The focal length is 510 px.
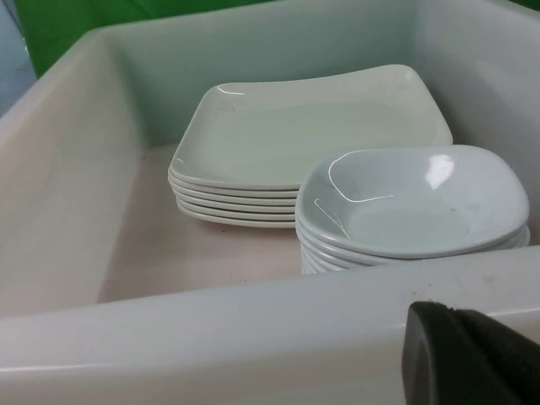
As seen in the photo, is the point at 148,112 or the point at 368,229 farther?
the point at 148,112

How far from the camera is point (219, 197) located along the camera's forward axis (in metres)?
0.401

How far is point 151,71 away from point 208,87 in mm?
67

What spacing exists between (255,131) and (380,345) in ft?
1.210

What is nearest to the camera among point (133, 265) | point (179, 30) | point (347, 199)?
point (347, 199)

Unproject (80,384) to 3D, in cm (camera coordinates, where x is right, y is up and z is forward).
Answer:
(-5.6, -5.4, 14.9)

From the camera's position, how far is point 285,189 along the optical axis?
0.386m

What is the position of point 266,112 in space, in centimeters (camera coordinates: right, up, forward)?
(-0.4, 9.3, 52.8)

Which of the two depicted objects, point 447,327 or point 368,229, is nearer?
point 447,327

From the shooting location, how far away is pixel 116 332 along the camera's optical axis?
0.518 feet

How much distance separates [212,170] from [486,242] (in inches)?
9.56

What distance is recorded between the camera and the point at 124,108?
564 millimetres

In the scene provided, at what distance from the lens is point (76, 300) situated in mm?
360

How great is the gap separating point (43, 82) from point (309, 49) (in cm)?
29.2

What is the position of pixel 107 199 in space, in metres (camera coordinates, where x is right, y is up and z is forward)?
(-0.149, 0.003, 0.461)

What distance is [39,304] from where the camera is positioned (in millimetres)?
315

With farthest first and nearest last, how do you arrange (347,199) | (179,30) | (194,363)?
(179,30) > (347,199) > (194,363)

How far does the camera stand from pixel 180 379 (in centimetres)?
14.8

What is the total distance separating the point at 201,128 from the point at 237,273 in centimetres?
17.2

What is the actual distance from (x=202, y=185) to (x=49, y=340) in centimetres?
24.9

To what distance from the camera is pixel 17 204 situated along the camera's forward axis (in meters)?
0.311

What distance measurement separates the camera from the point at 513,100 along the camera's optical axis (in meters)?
0.402

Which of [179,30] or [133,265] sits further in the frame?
[179,30]
